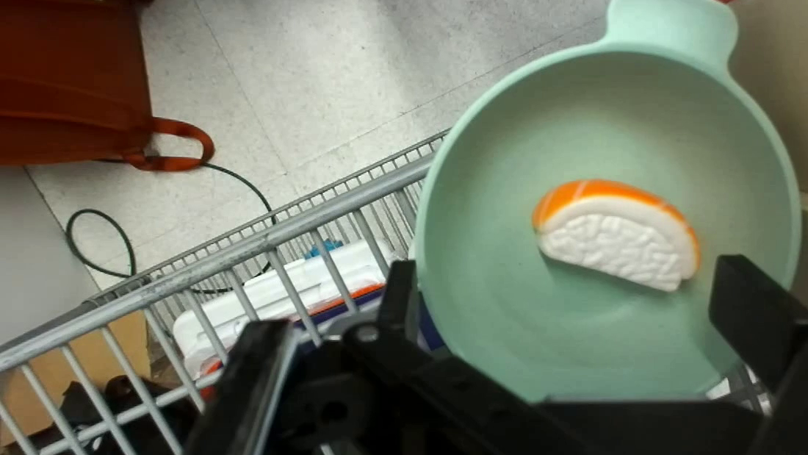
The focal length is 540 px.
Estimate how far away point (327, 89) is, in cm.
89.6
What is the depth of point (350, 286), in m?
0.62
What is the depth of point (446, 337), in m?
0.17
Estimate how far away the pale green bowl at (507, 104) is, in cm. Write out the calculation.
Physical span ~ 11.9 cm
Edges: (510, 73), (734, 368)
Apparent span = sqrt((734 - 510)**2 + (368 - 73)**2) = 370 px
Distance from the camera = focal length * physical span / apparent span = 540 * 11.9 / 370 = 17.4 cm
